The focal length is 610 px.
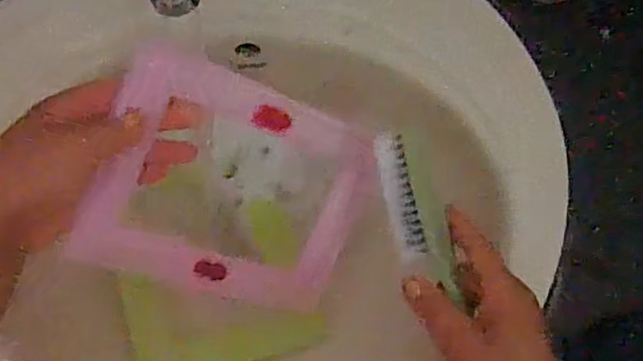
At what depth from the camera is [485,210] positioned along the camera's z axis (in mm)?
479

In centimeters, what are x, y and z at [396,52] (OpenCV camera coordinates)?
(6.1, -10.5, 49.6)

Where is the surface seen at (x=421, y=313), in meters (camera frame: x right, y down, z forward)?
(0.067, 0.088, 0.406)

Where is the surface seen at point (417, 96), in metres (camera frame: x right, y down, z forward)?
(0.078, -0.068, 0.492)

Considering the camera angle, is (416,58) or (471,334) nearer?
(471,334)

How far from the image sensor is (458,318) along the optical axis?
0.396 meters

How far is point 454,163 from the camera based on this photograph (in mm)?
489

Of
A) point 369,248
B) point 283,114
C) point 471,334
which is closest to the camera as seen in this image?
point 471,334

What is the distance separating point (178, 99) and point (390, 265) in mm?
207

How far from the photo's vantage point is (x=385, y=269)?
1.588 ft

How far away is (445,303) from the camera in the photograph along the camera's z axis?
0.402m

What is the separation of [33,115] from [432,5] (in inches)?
12.49

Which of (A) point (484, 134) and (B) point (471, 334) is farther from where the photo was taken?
(A) point (484, 134)

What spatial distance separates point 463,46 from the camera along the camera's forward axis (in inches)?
19.53

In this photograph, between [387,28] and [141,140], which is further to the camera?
[387,28]

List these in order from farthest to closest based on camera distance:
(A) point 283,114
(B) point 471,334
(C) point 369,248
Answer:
(C) point 369,248 → (A) point 283,114 → (B) point 471,334

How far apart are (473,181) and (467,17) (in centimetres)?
13.5

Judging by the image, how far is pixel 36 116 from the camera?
14.23 inches

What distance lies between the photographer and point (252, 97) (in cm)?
44.1

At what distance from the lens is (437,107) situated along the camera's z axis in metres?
0.492

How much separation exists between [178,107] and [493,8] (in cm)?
27.0

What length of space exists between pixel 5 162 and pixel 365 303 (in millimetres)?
280

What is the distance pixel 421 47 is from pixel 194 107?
0.642ft
